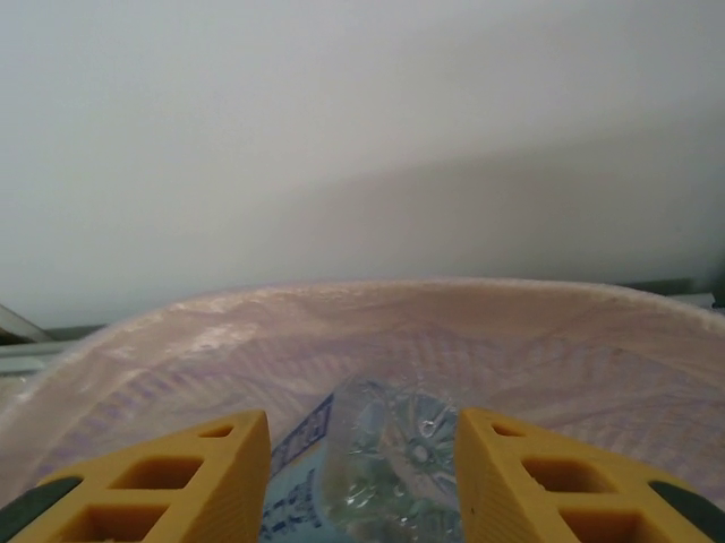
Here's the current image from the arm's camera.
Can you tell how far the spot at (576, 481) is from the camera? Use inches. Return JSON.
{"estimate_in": 2.8}
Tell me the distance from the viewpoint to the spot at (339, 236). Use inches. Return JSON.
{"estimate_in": 18.2}
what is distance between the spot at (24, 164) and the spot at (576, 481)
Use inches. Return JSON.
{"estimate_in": 19.9}
